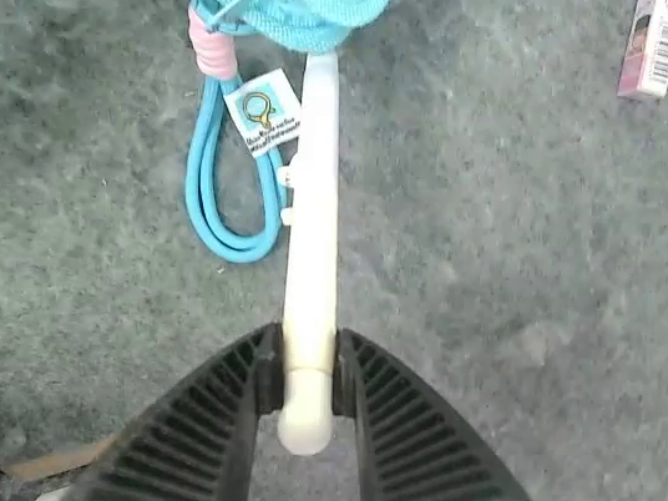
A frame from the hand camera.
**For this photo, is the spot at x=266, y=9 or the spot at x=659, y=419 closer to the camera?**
spot at x=266, y=9

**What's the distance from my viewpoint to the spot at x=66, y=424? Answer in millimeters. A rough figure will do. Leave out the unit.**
253

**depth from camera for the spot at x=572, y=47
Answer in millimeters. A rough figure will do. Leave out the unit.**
274

